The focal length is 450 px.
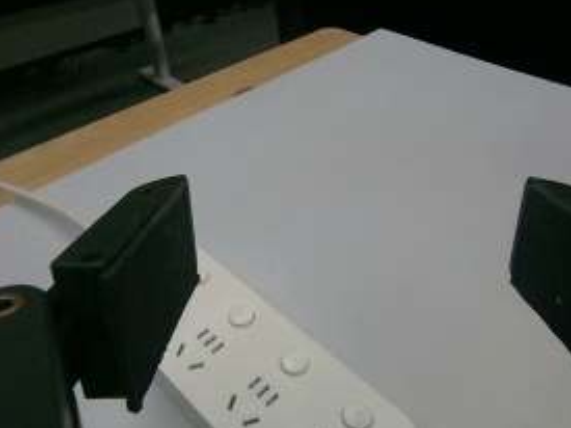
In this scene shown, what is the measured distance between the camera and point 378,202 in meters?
0.376

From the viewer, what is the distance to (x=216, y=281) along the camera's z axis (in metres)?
0.279

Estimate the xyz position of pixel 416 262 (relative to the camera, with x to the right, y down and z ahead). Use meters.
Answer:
(0.096, 0.036, 0.324)

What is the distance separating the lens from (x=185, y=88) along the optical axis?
1.875ft

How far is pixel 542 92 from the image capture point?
51.2 centimetres

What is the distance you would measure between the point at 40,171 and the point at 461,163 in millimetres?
401

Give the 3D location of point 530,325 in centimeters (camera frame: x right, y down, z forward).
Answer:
(16.0, 7.3, 28.0)

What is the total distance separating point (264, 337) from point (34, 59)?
5.806 feet

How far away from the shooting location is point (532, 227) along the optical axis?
0.096 m

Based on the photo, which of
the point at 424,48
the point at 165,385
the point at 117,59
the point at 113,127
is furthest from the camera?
the point at 117,59

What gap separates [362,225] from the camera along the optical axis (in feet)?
1.167

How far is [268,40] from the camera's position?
7.636 feet

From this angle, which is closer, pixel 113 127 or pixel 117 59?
pixel 113 127

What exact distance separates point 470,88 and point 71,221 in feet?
1.459

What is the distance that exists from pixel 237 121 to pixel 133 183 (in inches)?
5.18

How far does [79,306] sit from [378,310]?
0.804 feet

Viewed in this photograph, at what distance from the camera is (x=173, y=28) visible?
2.438 metres

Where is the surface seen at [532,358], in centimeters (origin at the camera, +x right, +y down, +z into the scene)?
(15.2, 8.9, 26.2)

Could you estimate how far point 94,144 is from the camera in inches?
18.98

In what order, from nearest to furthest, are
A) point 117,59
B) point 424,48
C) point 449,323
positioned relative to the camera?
point 449,323
point 424,48
point 117,59

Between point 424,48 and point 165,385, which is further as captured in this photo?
point 424,48

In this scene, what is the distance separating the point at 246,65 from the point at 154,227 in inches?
22.19

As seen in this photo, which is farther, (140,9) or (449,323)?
(140,9)
